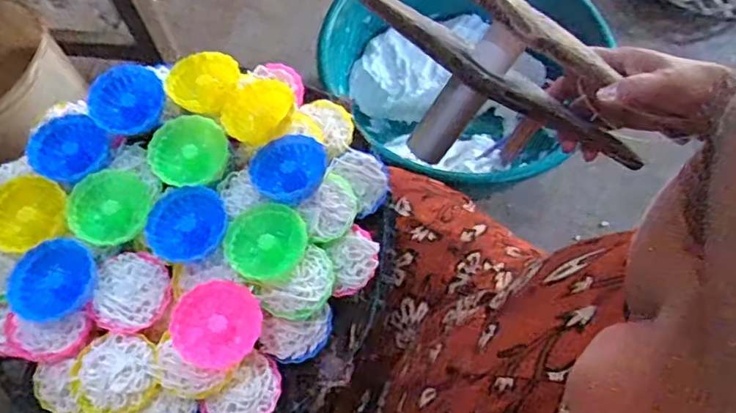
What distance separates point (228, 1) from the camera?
1094 mm

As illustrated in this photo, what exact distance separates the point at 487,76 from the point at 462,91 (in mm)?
29

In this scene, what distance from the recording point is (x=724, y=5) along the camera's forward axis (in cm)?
103.1

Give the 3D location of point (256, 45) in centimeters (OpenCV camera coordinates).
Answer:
(-21.0, -30.5, 107.4)

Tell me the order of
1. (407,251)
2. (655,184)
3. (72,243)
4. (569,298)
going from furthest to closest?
(655,184) → (407,251) → (72,243) → (569,298)

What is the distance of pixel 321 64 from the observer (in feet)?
2.997

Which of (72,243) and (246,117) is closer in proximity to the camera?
(72,243)

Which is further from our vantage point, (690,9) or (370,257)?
(690,9)

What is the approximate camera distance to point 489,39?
42.6 cm

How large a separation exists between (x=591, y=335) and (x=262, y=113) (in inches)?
12.03

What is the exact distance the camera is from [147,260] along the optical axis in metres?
0.440

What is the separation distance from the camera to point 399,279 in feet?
2.165

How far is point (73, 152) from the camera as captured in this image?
1.531 ft

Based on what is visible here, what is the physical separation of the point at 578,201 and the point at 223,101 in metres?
0.624

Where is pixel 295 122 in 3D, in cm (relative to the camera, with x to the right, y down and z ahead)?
(-6.1, -7.1, 48.3)

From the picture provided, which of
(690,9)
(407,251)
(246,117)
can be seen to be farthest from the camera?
(690,9)

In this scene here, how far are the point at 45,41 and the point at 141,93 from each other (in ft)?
1.349

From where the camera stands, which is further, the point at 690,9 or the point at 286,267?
the point at 690,9

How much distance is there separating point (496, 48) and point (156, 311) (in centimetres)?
32.3

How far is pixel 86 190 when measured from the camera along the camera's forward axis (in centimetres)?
44.5

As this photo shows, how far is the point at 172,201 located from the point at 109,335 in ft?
0.361

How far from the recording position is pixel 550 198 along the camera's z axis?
2.975 ft

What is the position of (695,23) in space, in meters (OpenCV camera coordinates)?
(0.595, -0.334, 1.035)
